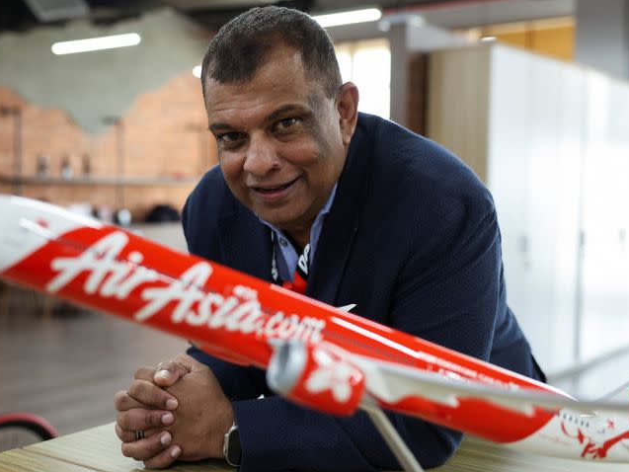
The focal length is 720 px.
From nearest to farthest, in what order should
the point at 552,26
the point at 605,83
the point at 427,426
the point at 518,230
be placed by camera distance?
the point at 427,426
the point at 518,230
the point at 605,83
the point at 552,26

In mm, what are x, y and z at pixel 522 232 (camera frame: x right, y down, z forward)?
(1255, -21, 4368)

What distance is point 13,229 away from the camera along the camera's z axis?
618mm

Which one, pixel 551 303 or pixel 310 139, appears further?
pixel 551 303

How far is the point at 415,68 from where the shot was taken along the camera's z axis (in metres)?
4.20

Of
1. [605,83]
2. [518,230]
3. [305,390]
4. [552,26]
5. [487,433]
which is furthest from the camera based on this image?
[552,26]

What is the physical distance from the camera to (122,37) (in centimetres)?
970

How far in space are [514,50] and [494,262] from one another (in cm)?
354

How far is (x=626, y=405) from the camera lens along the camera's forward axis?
0.51 metres

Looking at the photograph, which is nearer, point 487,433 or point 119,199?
point 487,433

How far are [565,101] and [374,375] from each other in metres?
4.70

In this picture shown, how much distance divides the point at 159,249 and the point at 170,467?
459 mm

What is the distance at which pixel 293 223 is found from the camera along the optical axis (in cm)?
112

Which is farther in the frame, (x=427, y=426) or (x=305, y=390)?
(x=427, y=426)

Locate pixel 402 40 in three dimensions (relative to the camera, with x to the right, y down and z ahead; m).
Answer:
(0.50, -1.11, 4.11)

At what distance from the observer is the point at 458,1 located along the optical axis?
9.80 metres

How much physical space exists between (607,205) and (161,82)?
24.1 feet

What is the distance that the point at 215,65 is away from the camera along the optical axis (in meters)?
0.95

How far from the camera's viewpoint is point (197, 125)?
37.9ft

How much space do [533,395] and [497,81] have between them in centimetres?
380

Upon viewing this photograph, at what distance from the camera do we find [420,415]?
2.05 feet

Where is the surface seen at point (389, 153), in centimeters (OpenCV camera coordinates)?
(12, -13, 116)

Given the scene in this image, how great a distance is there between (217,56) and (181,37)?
10.7 metres
